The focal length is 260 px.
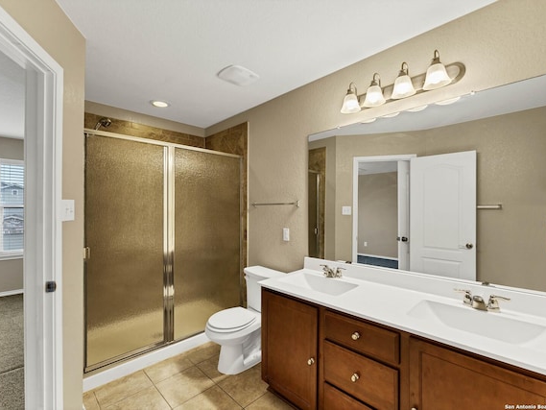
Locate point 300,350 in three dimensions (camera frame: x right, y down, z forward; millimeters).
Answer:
(171, 883, 1563)

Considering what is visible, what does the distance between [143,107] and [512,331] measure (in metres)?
3.31

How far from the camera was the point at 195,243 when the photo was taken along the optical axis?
258cm

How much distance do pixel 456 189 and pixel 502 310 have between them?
64 centimetres

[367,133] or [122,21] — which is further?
[367,133]

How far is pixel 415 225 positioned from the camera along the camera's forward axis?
1603 millimetres

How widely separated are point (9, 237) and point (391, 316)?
17.4 ft

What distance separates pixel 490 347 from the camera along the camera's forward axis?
934mm

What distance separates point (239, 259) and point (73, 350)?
163cm

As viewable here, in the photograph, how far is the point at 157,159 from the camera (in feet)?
7.62

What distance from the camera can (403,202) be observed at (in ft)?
5.41

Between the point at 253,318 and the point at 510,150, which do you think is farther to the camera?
the point at 253,318

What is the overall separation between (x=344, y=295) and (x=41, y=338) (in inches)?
62.6

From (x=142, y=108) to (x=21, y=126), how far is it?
194cm

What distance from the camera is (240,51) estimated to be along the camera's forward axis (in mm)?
1759

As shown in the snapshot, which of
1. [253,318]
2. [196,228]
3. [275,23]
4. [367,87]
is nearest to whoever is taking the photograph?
[275,23]

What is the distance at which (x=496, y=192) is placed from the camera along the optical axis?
1305 millimetres

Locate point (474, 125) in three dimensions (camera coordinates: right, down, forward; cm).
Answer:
(110, -43, 138)

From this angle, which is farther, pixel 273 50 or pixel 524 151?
pixel 273 50

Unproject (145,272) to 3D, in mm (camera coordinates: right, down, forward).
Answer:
(-1099, 580, 2270)

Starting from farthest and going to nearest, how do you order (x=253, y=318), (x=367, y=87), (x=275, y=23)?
(x=253, y=318), (x=367, y=87), (x=275, y=23)

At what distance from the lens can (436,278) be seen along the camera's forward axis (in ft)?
4.89

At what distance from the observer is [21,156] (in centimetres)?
412
